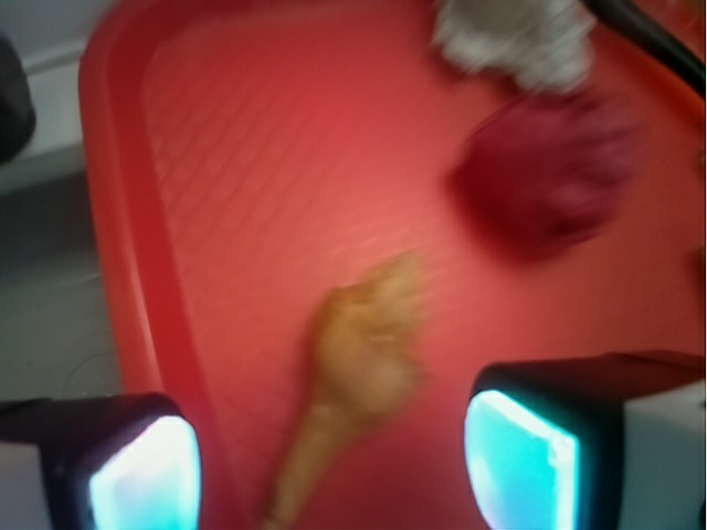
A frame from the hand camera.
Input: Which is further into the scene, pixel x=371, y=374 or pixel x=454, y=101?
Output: pixel x=454, y=101
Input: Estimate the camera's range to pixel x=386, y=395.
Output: about 11.3 centimetres
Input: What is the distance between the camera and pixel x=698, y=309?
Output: about 14.9 centimetres
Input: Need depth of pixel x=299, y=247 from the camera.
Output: about 13.4 centimetres
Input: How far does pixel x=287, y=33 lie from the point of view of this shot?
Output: about 15.4 centimetres
